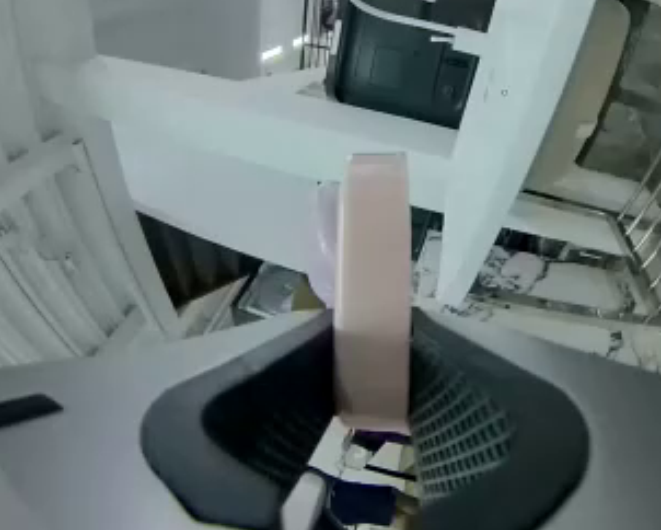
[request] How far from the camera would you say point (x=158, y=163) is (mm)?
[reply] 2318 millimeters.
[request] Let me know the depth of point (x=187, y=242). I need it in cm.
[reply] 306.5 centimeters.
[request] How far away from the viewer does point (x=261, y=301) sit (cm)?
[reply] 276.2 centimeters.
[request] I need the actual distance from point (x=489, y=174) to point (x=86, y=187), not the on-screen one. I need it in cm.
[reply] 229.3 centimeters.
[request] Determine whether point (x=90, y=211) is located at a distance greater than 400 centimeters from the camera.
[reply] No.
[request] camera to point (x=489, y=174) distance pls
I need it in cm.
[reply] 49.9 centimeters.
